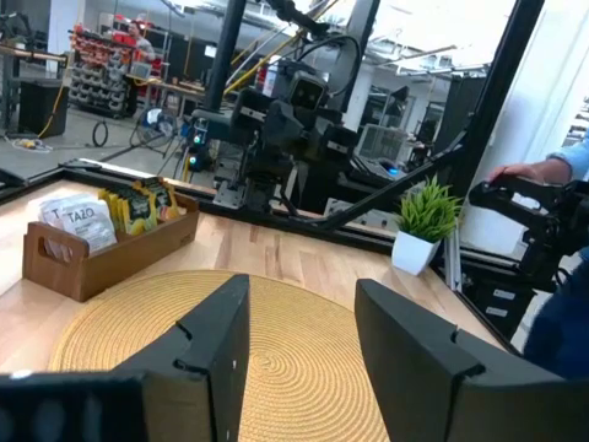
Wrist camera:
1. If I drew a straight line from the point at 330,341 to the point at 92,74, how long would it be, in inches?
157 inches
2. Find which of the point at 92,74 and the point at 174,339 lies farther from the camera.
The point at 92,74
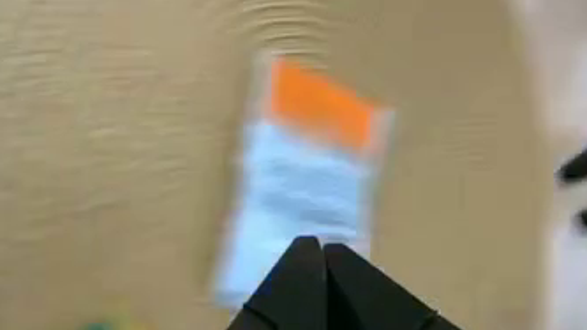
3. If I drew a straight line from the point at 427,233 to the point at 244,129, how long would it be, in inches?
4 inches
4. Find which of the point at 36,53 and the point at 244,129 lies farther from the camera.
The point at 244,129
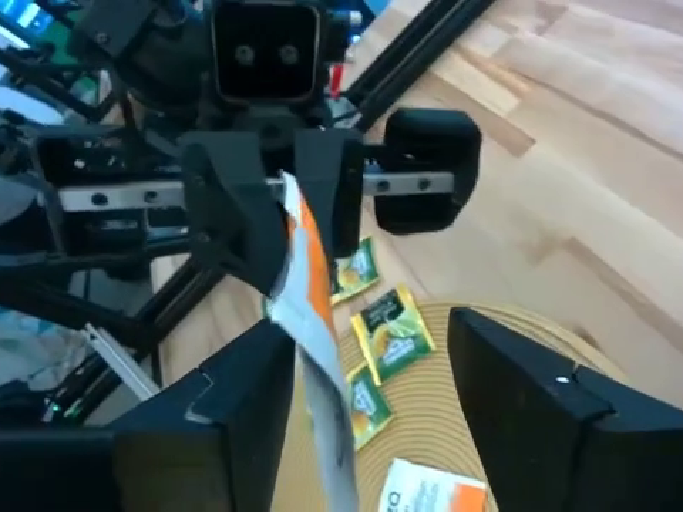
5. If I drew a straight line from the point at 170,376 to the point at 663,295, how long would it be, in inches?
22 inches
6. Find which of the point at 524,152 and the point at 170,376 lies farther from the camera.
The point at 170,376
